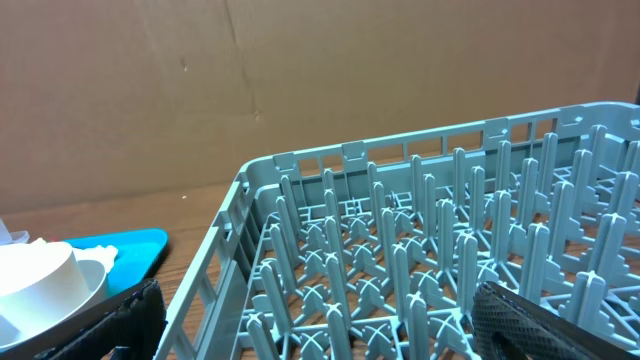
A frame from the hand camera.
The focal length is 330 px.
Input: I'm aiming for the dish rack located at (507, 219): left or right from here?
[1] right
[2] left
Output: 1
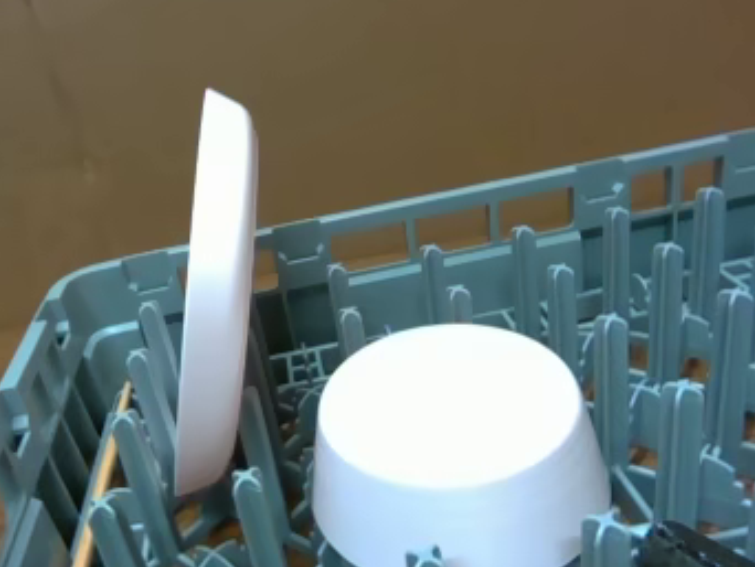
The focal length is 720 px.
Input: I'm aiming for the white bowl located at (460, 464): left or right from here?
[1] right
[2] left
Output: 1
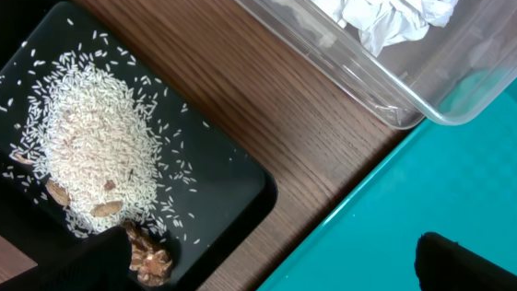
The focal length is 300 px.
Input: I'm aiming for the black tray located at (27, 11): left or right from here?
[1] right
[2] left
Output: 2
